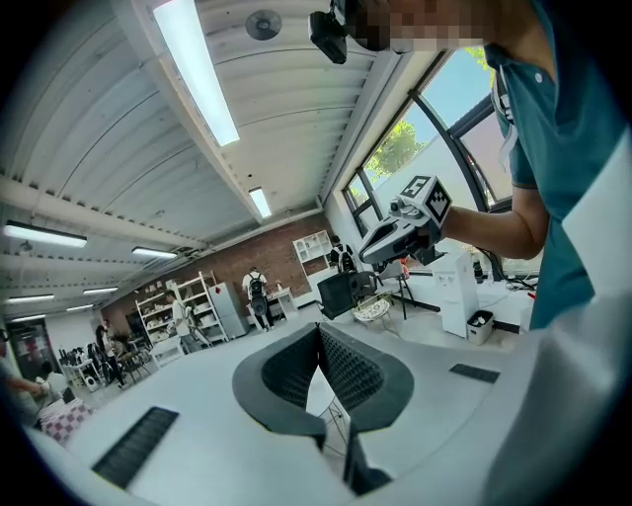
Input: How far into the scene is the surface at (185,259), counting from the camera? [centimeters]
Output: Looks like 526.4 cm.
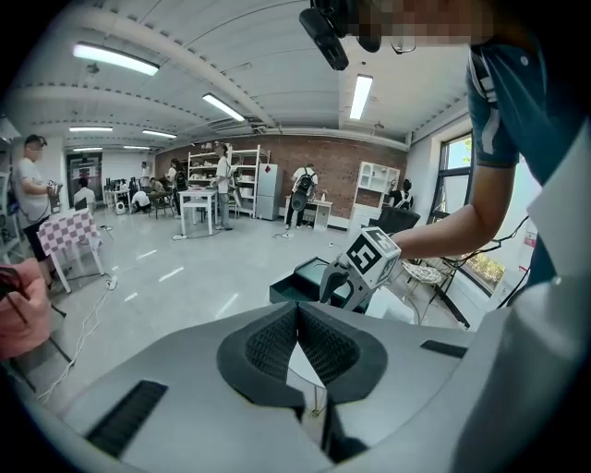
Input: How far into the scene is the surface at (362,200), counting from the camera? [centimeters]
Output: Looks like 540.6 cm.
